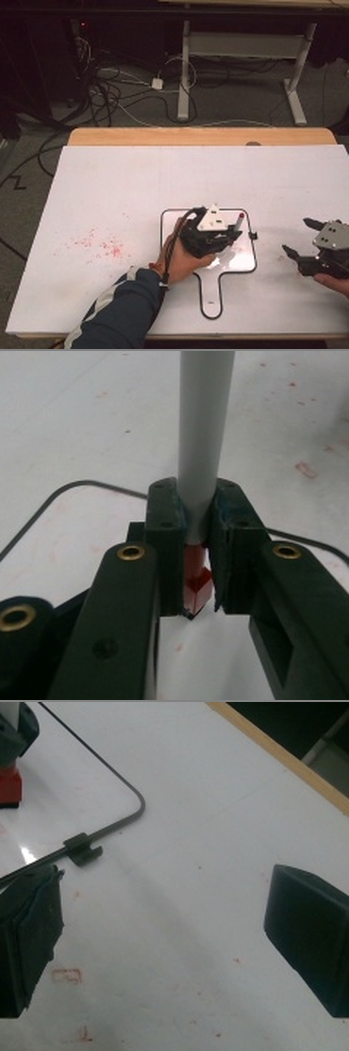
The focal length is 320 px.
[request] What's the camera depth reading for the small clip at x=82, y=849 (inches)? Reply in plain English.
[reply] From the viewpoint of this photo, the small clip at x=82, y=849 is 7.4 in away.
[request] Is the spot at x=141, y=1028 or is the spot at x=173, y=717 the farther one from the camera? Reply in plain English.
[reply] Looking at the spot at x=141, y=1028 and the spot at x=173, y=717, the one further back is the spot at x=173, y=717.
[request] Looking at this photo, what's the depth of the spot at x=327, y=866 (inches)? Reply in plain English.
[reply] In this image, the depth of the spot at x=327, y=866 is roughly 11.8 in.
[request] checking depth order, the spot at x=346, y=728 or the spot at x=83, y=942 nearer the camera? Reply in plain English.
[reply] Comparing how far the spot at x=346, y=728 and the spot at x=83, y=942 are from the camera, the nearer is the spot at x=83, y=942.
[request] How far is the spot at x=141, y=1028 located from the small clip at x=82, y=849 (inches)? Reply in plain English.
[reply] The Euclidean distance from the spot at x=141, y=1028 to the small clip at x=82, y=849 measures 4.1 in.
[request] Distance of the spot at x=317, y=799 from the lens (inches)? Reply in plain English.
[reply] The camera sees the spot at x=317, y=799 at a depth of 14.6 in.
[request] Could you work out the distance between the spot at x=327, y=866 and the spot at x=346, y=728 (inches)? Reply in plain English.
[reply] Measured in 3D, the distance from the spot at x=327, y=866 to the spot at x=346, y=728 is 55.4 in.
[request] How far is the spot at x=169, y=953 from where the picture was taken (inches)? Reply in plain English.
[reply] The camera sees the spot at x=169, y=953 at a depth of 7.0 in.
